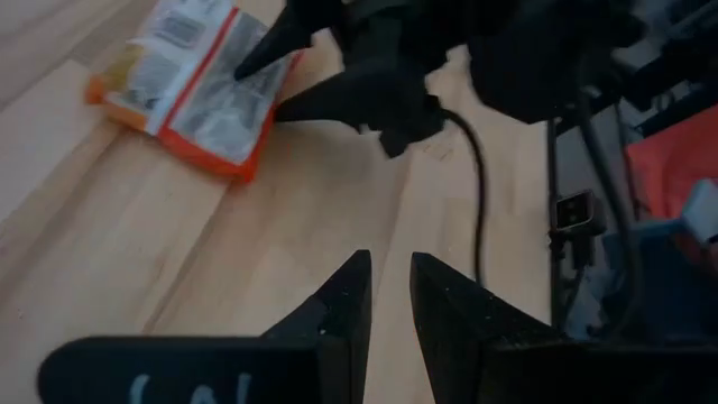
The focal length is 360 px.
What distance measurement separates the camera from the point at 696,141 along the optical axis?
244.5 cm

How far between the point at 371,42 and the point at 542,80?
10.1 centimetres

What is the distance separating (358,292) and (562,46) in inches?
6.61

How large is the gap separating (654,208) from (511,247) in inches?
111.56

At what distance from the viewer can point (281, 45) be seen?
24.6 centimetres

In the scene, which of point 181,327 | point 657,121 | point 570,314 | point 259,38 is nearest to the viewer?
point 181,327

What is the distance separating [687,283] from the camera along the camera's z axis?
41.50 inches

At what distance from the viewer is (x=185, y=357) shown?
34mm

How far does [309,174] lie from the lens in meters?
0.30

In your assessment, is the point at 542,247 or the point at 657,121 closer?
the point at 542,247

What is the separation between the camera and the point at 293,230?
27.8cm

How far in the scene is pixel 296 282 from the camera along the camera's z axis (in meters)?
0.26

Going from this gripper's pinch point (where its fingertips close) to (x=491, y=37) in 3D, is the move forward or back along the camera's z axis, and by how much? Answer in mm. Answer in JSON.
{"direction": "forward", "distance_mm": 65}

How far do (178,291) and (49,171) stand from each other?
10.6 cm

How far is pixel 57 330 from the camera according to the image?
192 mm

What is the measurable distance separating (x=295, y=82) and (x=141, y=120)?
14.4cm

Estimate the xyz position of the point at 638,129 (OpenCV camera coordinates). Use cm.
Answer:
(234.0, -63.9, 303.0)

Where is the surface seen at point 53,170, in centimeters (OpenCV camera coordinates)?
(-18.8, -2.2, 22.0)

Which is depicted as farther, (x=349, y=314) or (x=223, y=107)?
(x=223, y=107)

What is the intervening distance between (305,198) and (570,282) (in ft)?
1.00

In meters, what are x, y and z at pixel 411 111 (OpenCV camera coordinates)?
(0.031, -0.059, 0.227)

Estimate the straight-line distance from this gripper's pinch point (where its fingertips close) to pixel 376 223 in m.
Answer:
0.21

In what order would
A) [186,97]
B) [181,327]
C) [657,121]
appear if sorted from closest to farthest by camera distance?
[181,327]
[186,97]
[657,121]

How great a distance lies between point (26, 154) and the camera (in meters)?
0.22

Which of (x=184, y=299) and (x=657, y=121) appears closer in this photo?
(x=184, y=299)

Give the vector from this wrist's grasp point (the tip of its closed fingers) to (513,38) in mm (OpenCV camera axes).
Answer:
(63, -99, 64)

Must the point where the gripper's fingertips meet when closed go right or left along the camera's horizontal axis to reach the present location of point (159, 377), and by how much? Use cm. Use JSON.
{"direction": "left", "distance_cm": 3.0}
